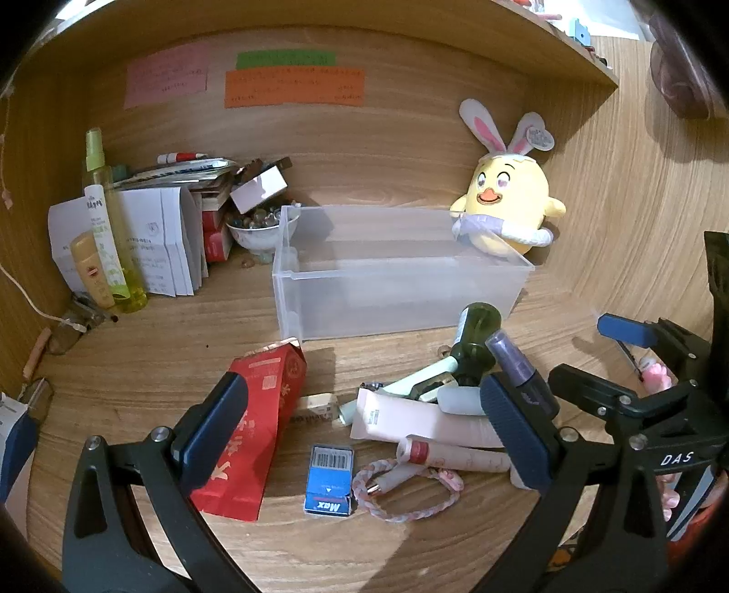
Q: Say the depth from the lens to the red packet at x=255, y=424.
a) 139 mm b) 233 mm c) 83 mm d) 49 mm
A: a)
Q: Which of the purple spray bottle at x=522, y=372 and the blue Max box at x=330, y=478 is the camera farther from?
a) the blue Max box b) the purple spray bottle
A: b)
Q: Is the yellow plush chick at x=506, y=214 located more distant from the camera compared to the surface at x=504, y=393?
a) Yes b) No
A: a)
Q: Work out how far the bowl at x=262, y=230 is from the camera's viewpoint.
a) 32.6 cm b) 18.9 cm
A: a)
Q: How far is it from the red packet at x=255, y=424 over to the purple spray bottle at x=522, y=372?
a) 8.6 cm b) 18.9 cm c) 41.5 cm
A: b)
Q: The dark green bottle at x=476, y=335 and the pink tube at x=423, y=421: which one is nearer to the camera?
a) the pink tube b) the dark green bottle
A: a)
